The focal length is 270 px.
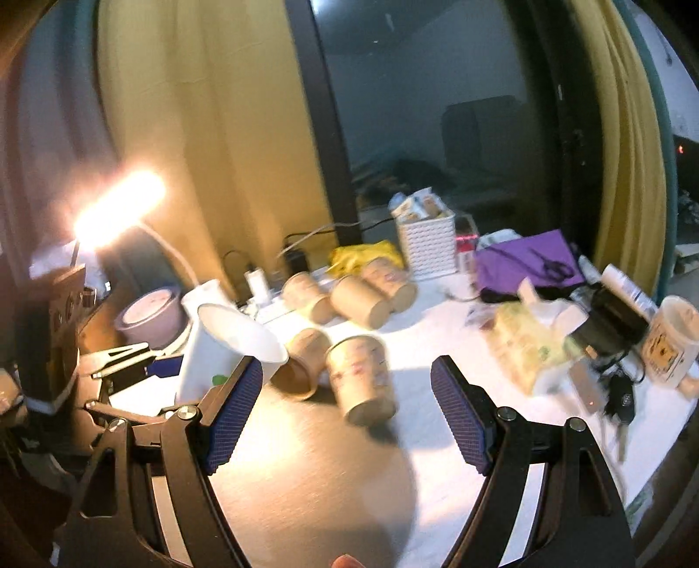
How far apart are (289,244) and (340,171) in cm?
18.7

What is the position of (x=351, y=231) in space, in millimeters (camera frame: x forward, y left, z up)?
(577, -10, 123)

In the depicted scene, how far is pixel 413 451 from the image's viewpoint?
225 millimetres

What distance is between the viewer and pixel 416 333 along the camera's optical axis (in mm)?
376

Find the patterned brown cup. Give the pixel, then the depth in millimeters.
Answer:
[363,378], 252 millimeters

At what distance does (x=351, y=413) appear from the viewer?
239 mm

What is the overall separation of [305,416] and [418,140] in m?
0.63

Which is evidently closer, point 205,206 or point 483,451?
point 483,451

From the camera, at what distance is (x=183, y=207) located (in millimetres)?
420

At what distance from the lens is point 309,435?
0.26 metres

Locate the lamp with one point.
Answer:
(118, 210)

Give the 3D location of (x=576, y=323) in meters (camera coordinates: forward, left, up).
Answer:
(0.214, -0.250, -0.038)

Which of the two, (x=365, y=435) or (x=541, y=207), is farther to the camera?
(x=541, y=207)

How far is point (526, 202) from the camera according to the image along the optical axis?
781mm

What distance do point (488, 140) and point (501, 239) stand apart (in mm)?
339

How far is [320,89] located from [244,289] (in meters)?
0.45

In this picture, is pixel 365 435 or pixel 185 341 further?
pixel 185 341

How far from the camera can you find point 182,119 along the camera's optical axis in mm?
348

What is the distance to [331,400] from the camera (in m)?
0.30
